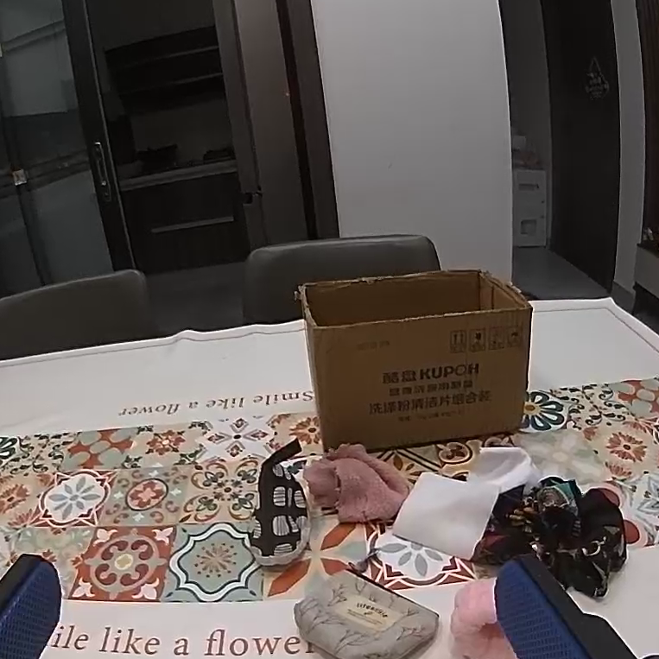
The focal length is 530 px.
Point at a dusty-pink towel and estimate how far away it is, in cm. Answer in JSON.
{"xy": [352, 484], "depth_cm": 48.4}
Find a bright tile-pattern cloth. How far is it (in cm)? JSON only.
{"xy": [146, 512], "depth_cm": 53.9}
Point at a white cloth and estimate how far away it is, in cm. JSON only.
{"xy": [444, 516], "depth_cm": 44.9}
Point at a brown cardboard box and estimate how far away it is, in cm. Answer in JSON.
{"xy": [424, 356], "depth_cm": 51.0}
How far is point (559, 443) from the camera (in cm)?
53.6
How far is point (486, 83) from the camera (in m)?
1.328
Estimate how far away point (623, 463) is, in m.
0.487
